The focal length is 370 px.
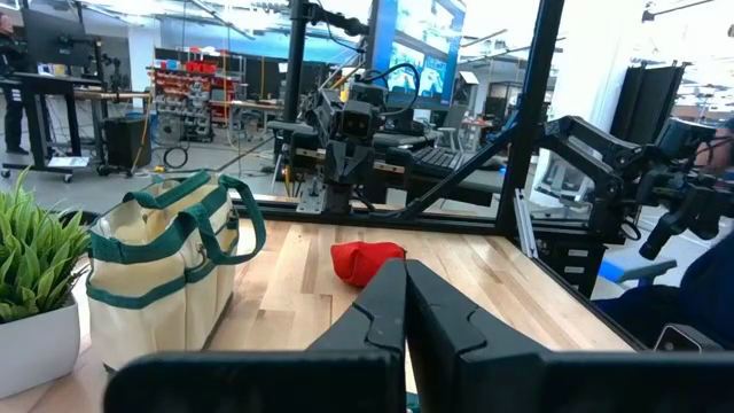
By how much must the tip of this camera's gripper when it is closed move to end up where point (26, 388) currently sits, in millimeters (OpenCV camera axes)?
(-278, 120, 178)

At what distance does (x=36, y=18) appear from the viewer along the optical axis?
3.014 m

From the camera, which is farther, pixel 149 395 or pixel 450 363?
pixel 450 363

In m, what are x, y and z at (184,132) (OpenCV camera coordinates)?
(-1.953, -0.810, 3.871)

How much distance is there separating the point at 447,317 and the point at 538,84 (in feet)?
2.396

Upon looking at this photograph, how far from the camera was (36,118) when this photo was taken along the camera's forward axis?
307.4 cm

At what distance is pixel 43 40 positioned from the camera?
3.071 metres

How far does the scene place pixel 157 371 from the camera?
0.116ft

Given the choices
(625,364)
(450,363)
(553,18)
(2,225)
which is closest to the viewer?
(625,364)

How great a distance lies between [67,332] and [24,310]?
0.036 metres

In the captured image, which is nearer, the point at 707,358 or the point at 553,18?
the point at 707,358

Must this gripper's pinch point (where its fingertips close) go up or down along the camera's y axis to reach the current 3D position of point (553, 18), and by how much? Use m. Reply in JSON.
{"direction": "up", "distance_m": 0.353}

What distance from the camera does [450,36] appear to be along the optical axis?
132.4cm

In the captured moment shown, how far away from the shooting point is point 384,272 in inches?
3.73

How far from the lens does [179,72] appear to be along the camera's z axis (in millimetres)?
3772

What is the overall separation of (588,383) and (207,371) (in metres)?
0.037

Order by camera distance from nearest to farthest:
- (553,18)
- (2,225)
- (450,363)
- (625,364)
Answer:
(625,364) < (450,363) < (2,225) < (553,18)

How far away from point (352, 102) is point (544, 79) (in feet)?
1.294

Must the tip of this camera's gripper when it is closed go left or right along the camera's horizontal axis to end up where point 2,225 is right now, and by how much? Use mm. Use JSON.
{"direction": "left", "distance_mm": 279}

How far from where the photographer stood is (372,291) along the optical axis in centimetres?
8.2

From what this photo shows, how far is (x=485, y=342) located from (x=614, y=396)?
0.082ft

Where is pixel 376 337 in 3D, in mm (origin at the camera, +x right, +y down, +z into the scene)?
(1, 21, 62)

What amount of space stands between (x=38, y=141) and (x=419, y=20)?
3487mm

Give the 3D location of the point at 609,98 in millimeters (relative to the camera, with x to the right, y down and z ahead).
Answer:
(2172, -1014, 3340)

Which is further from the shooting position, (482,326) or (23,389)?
(23,389)

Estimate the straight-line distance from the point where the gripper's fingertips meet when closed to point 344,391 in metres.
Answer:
0.074

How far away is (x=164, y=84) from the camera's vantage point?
3.776m
